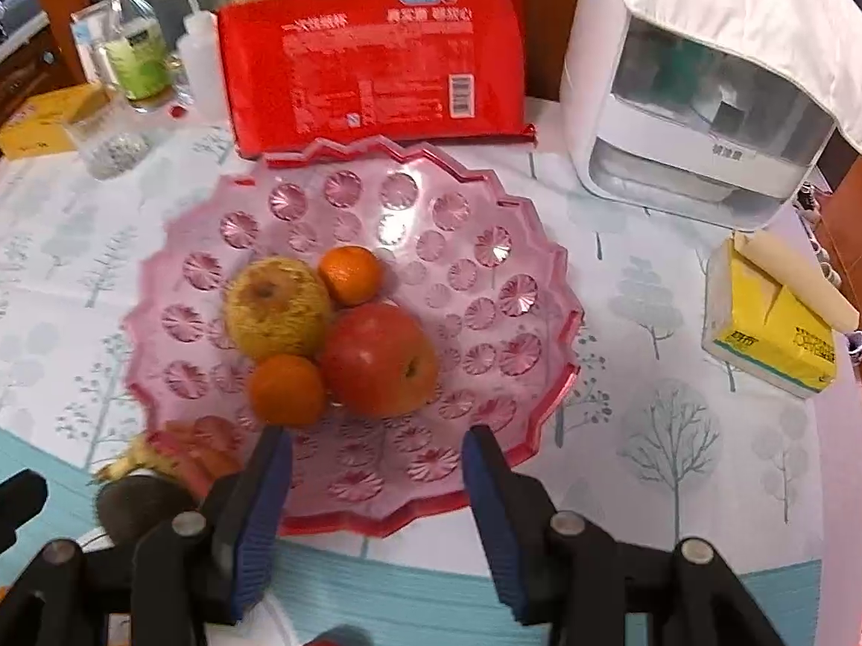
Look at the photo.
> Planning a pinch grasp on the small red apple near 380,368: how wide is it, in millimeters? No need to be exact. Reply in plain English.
About 63 mm.
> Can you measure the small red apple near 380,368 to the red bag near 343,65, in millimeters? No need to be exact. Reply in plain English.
The distance is about 271 mm.
